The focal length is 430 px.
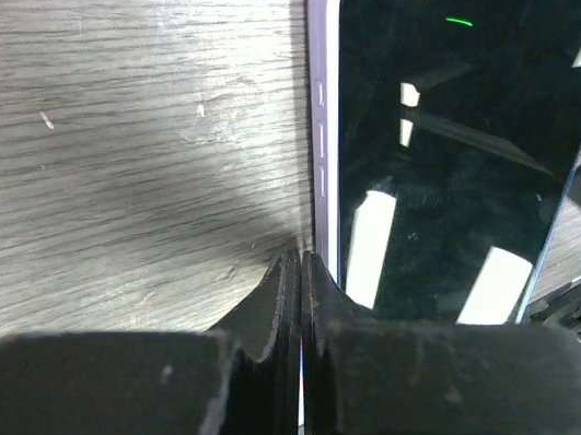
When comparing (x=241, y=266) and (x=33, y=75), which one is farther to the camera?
(x=241, y=266)

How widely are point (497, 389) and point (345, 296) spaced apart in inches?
2.73

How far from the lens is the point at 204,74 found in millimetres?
107

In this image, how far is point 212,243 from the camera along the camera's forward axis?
0.441 ft

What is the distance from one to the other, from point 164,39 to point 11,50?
0.030 metres

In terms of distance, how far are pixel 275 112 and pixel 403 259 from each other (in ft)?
0.277

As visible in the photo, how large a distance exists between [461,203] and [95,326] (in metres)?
0.139

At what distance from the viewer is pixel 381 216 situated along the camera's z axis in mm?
153

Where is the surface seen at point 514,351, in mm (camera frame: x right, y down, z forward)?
(17, 10, 33)

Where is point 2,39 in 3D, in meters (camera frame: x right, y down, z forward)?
(-0.056, -0.035, 0.084)

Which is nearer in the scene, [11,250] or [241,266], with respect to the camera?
[11,250]

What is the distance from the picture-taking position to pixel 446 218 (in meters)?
0.172

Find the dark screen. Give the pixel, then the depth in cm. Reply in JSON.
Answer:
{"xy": [461, 140], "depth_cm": 15.2}

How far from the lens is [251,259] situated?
146mm

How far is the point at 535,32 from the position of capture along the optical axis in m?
0.144

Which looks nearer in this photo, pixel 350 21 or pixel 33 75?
pixel 33 75

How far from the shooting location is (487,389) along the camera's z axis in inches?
1.22

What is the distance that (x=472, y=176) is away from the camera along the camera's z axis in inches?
6.54
